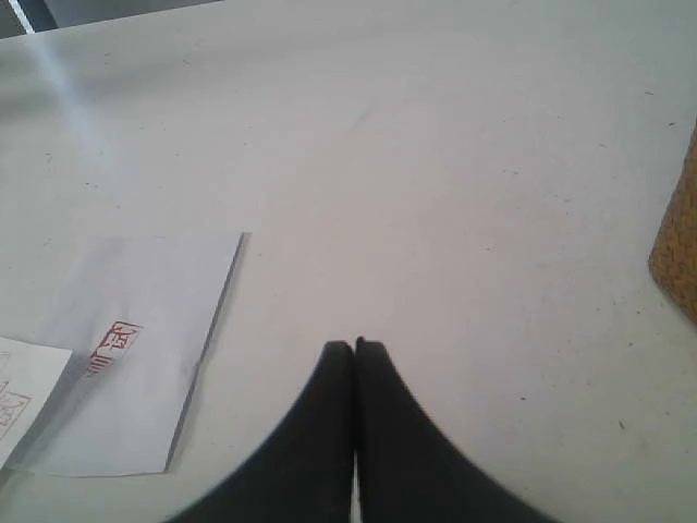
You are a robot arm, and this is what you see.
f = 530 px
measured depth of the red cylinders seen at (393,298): Not in view.
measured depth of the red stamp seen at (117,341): 12.0 inches.
